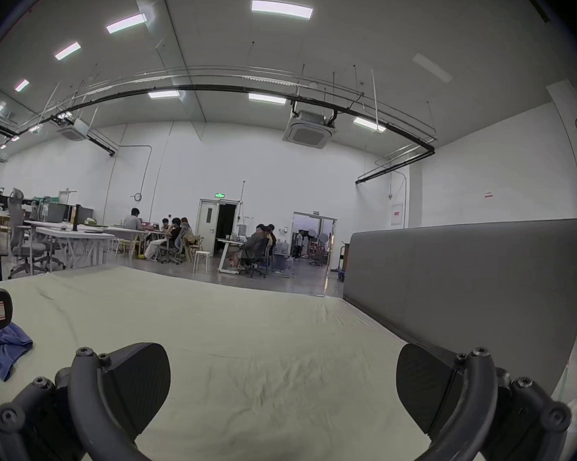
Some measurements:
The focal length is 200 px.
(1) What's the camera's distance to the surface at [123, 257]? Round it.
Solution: 3.8 m from the camera.
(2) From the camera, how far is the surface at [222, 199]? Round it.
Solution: It's 7.0 m away.
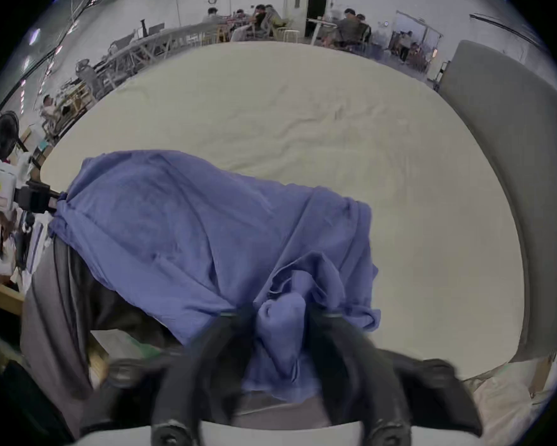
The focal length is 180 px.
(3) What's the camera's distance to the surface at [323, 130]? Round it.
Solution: 0.3 m from the camera.
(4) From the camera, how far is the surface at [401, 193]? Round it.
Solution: It's 0.2 m away.
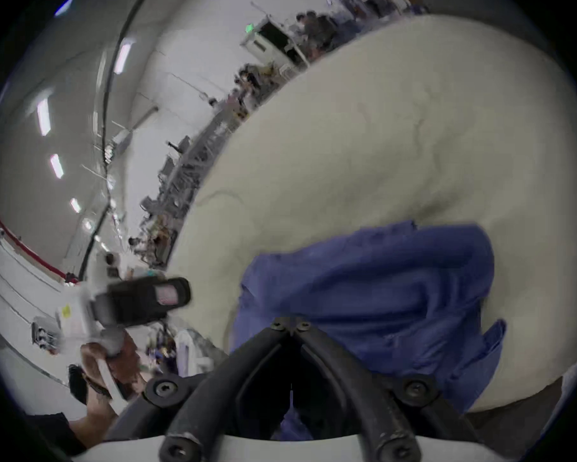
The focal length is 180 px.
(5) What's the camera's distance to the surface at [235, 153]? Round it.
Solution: 0.9 m from the camera.
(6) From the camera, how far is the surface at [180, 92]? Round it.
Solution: It's 5.3 m away.
